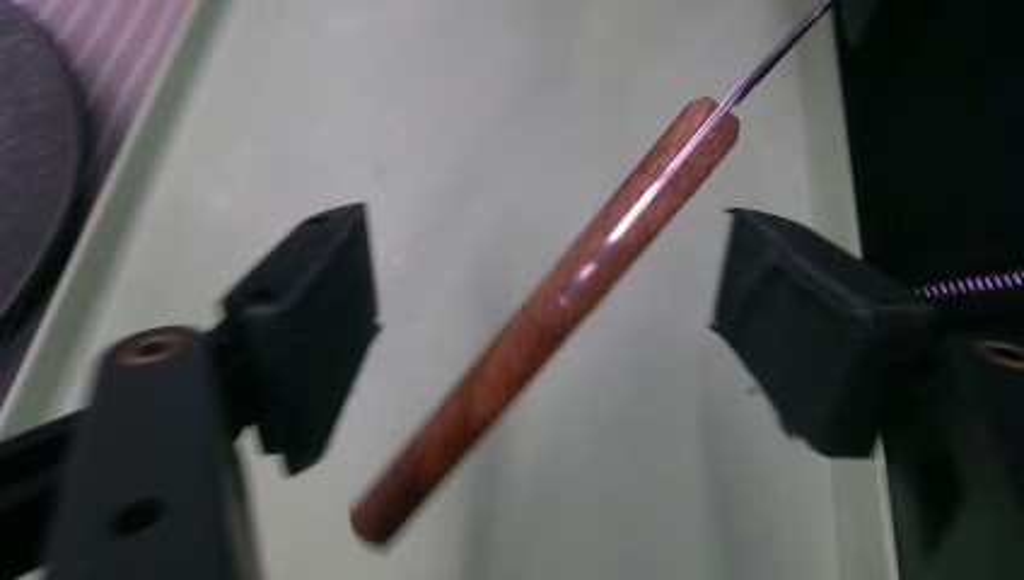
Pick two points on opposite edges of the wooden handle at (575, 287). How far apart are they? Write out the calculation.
True span ≈ 10.1 cm
Opposite edges: (367, 539), (724, 108)
Span in pixels = √((724 - 367)² + (539 - 108)²) = 560 px
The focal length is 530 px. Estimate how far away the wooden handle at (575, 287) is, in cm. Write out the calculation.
Distance from the camera = focal length × true span / span in pixels = 530 × 10.1 / 560 = 9.6 cm
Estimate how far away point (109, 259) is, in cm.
18.2
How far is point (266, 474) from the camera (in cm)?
16.4
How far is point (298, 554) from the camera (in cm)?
15.6
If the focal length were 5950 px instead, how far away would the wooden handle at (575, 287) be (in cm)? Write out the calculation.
Distance from the camera = focal length × true span / span in pixels = 5950 × 10.1 / 560 = 107.3 cm
